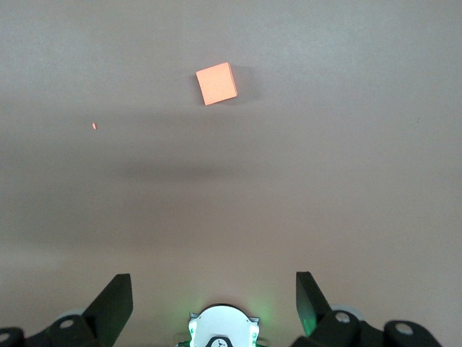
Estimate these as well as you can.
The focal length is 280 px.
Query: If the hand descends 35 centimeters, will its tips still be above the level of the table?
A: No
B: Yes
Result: B
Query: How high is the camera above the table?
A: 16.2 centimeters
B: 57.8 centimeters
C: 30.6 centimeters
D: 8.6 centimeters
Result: B
